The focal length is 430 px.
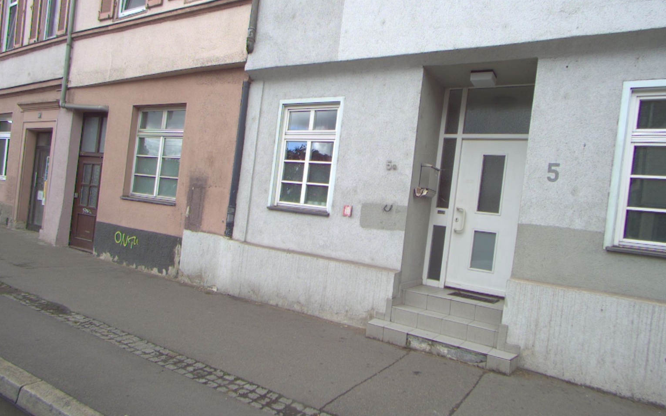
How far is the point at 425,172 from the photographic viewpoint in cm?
584

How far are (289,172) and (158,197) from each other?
9.91ft

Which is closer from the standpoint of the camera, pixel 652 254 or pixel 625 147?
pixel 652 254

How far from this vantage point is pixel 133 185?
884 centimetres

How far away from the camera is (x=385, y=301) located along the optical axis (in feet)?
18.0

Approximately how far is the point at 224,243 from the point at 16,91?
8.50m

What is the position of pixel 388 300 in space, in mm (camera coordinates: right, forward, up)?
(708, 5468, -1138)

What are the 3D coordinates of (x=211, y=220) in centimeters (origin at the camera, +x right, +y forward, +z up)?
(-210, 742, -21)

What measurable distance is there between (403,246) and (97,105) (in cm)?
754

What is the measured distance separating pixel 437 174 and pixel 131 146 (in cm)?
624

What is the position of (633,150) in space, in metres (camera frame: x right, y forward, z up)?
(3.12, 4.48, 0.57)

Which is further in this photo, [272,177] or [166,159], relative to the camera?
[166,159]

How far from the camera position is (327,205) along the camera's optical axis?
6.39m

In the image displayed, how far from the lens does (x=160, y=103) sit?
8.33m

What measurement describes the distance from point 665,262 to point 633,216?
0.51 meters

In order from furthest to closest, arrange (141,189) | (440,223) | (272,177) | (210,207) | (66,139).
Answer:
1. (66,139)
2. (141,189)
3. (210,207)
4. (272,177)
5. (440,223)

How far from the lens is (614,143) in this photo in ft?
14.8

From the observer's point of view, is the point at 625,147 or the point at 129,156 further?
the point at 129,156

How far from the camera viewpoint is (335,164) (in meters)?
6.33

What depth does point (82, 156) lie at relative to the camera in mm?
9954

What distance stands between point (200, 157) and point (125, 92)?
2659mm

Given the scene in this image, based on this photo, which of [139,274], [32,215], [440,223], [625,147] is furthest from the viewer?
[32,215]

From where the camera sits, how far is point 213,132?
7.51 meters
